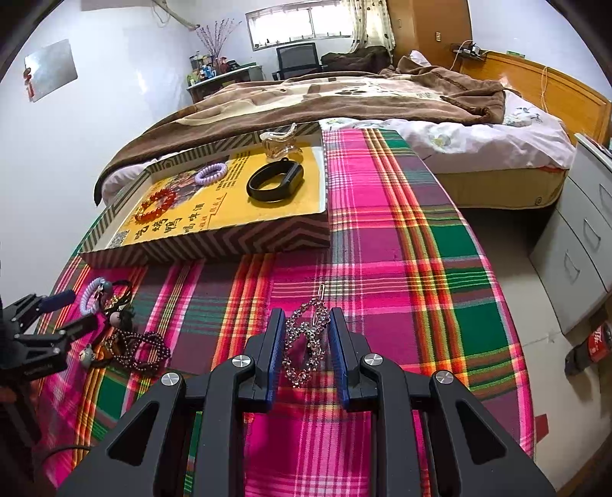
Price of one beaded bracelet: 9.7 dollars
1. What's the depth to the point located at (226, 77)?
The distance from the camera to the point located at (226, 77) is 1878 millimeters.
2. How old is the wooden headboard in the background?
The photo can't show how old the headboard is, so I can't tell.
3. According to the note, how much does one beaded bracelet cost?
9.7 dollars
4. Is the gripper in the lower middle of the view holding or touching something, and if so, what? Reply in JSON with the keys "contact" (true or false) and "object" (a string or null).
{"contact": true, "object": "shiny silver-colored ornament"}
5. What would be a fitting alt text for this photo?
A gripper reaches over a colorful plaid cloth with jewelry and a shallow box on it, in a bedroom.
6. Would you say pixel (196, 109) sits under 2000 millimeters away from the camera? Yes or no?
yes
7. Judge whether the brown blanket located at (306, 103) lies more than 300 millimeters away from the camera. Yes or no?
yes
